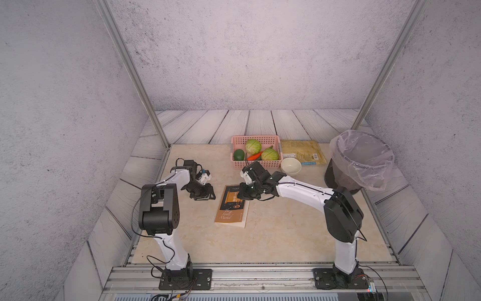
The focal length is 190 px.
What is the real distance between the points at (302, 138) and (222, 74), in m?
0.64
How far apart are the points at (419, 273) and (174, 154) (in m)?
1.31
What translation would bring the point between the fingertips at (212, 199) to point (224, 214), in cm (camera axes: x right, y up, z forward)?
6.8, -6.5, -4.5
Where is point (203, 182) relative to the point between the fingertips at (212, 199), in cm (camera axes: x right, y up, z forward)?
-3.2, 9.2, -6.0
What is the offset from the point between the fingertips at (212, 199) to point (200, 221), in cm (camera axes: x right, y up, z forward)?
-4.9, -9.7, -4.1
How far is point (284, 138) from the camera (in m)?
1.24
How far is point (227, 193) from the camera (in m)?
0.99
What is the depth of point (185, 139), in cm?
125.1
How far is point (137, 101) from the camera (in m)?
0.96
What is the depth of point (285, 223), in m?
0.90
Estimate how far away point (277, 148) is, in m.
1.15
